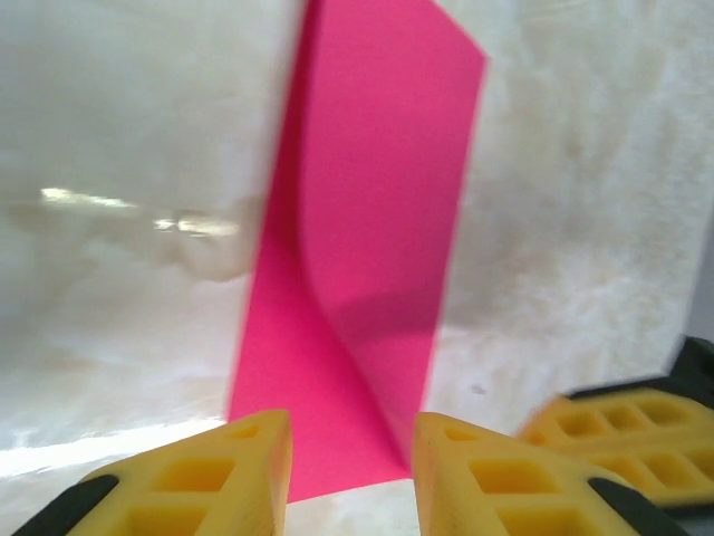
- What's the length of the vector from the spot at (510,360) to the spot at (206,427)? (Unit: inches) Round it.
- 7 in
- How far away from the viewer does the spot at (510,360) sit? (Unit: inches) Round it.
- 10 in
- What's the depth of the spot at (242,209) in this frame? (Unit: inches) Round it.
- 5 in
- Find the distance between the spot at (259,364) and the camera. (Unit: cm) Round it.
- 14 cm
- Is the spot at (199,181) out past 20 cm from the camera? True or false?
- false
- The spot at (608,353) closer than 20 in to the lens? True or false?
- true
